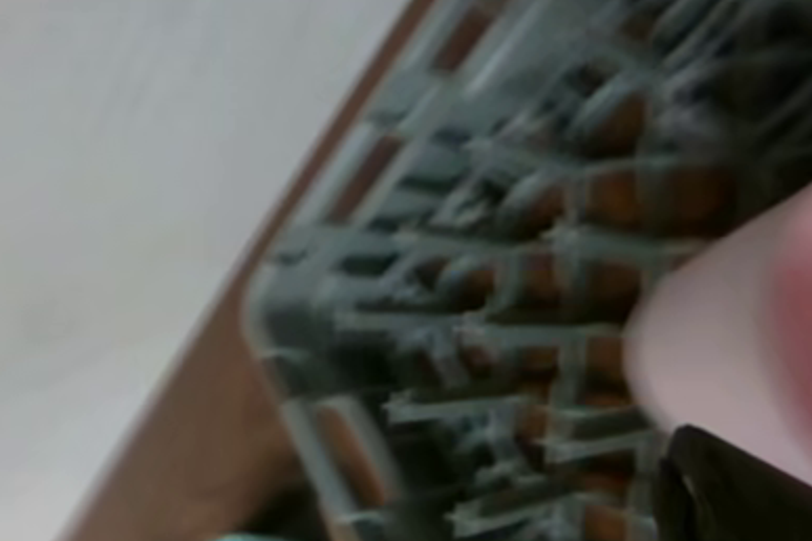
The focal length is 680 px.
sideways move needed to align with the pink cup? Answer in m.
right 0.098
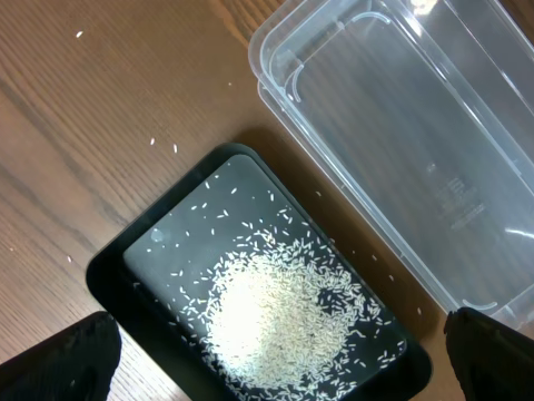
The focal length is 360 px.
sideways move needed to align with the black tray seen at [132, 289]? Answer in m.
left 0.141
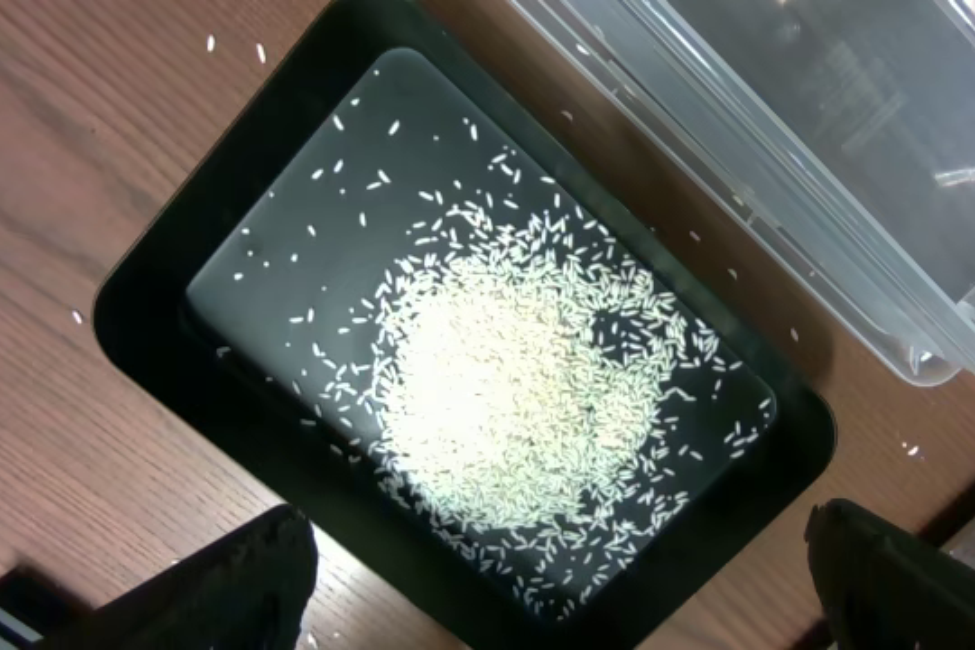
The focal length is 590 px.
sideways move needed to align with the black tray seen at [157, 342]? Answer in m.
left 0.177
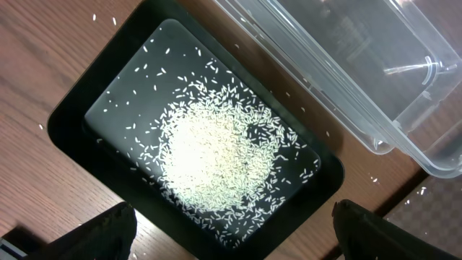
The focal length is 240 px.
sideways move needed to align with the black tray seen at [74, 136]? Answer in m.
left 0.177
